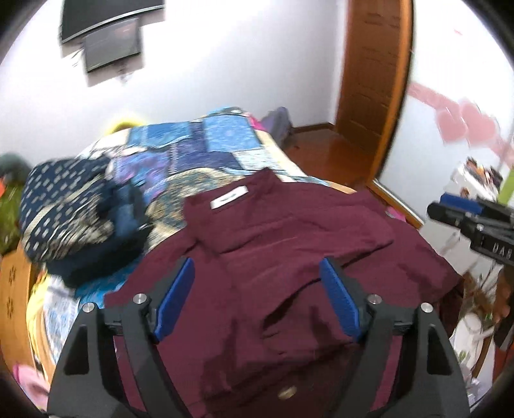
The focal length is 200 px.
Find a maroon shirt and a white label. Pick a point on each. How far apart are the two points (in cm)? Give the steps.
Maroon shirt: pixel (257, 324), depth ≈ 19.5 cm
White label: pixel (238, 192), depth ≈ 35.2 cm
Offset in the image plane ≈ 16.3 cm
Depth offset = 35.2 − 19.5 = 15.7 cm
Straight-line distance = √(offset in the image plane² + depth offset²) = √(16.3² + 15.7²) = 22.6 cm
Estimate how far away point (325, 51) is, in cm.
145.4
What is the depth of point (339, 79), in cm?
168.9
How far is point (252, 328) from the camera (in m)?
0.195
